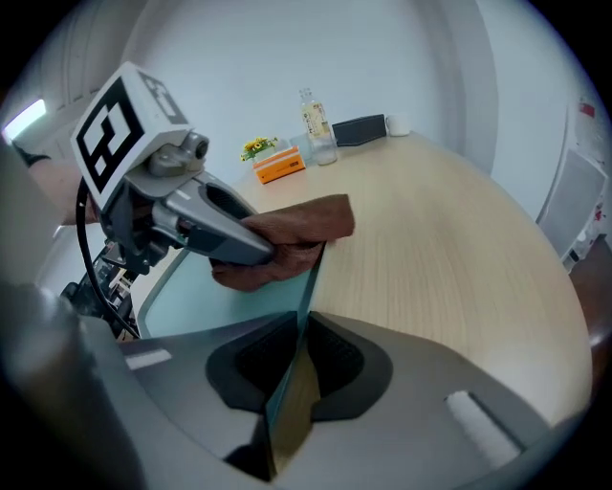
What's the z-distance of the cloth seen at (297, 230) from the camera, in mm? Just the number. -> 127
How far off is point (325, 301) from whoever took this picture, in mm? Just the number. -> 122
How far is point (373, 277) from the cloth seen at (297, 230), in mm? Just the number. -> 81
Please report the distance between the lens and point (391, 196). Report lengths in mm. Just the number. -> 196
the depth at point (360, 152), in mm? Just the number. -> 408
